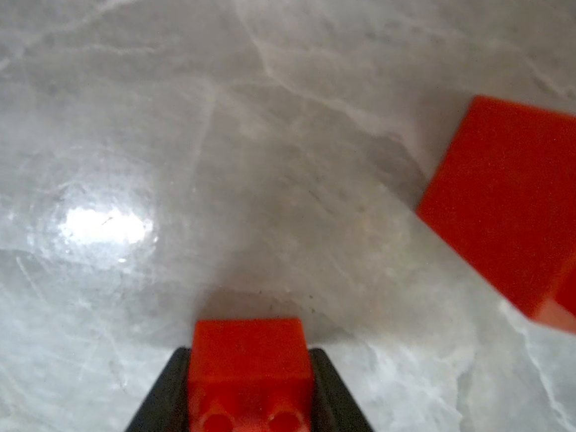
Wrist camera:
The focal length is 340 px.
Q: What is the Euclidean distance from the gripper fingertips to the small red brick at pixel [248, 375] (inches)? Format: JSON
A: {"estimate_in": 0.6}
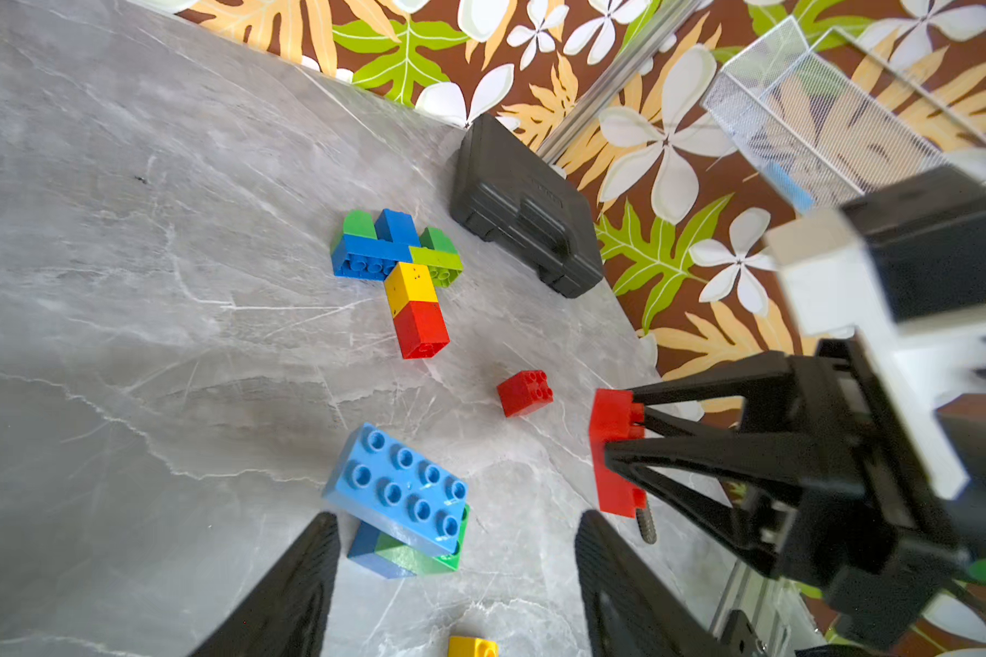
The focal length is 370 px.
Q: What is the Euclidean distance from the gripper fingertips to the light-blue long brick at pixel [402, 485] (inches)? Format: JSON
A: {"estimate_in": 3.2}
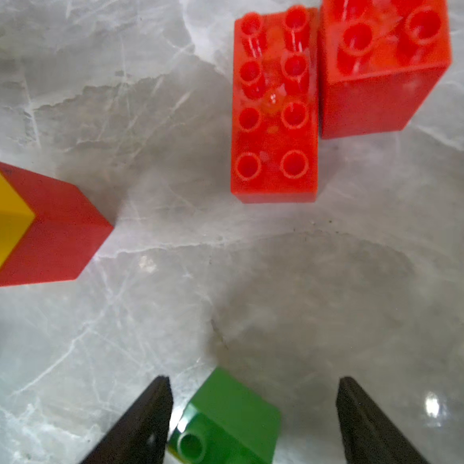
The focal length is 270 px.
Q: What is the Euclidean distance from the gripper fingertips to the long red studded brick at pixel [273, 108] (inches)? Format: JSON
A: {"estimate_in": 3.7}
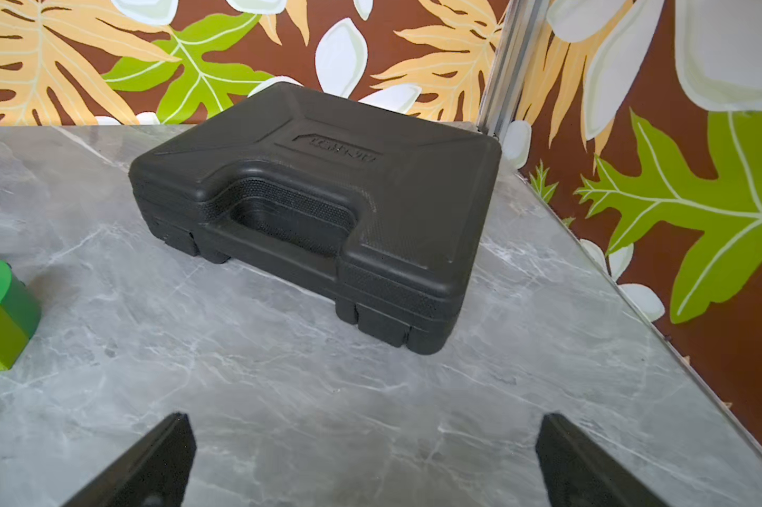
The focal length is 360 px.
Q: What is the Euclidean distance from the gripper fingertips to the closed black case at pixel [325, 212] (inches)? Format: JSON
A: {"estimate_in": 6.0}
